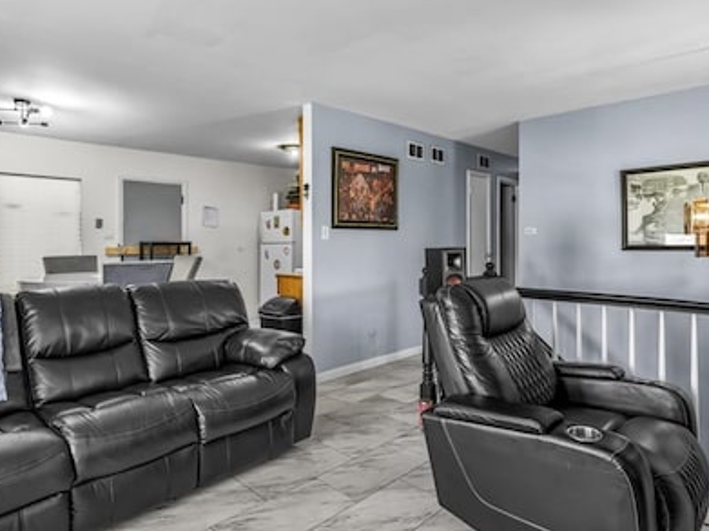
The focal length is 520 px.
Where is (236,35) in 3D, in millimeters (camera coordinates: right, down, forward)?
(-742, -1444, 3164)

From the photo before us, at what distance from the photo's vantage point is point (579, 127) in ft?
17.2

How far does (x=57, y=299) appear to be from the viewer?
2686mm

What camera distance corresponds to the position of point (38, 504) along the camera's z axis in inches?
77.9

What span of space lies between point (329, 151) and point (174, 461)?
322 centimetres

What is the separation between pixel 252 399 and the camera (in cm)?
277

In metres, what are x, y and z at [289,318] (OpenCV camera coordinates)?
(-0.60, 0.47, 4.75)

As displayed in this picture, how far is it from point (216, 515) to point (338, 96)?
11.4 feet

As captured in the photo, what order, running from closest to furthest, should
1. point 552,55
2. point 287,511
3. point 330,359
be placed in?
point 287,511 → point 552,55 → point 330,359

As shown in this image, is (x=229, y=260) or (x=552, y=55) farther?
(x=229, y=260)

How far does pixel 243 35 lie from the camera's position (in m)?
3.17

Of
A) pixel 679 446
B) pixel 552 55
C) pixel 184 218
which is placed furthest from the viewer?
pixel 184 218

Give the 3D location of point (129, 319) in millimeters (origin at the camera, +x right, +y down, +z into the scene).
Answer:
(-1280, 305, 2916)

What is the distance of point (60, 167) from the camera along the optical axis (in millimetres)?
6269

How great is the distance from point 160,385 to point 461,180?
491 centimetres

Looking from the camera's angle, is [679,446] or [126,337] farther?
[126,337]

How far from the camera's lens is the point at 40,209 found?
612 cm

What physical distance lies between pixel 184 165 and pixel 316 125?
3.53 m

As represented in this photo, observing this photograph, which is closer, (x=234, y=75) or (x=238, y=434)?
(x=238, y=434)

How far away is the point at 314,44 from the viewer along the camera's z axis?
3.34 m

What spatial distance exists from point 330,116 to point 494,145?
2887 millimetres

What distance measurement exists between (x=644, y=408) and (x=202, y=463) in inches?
80.5

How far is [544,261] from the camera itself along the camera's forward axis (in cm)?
555
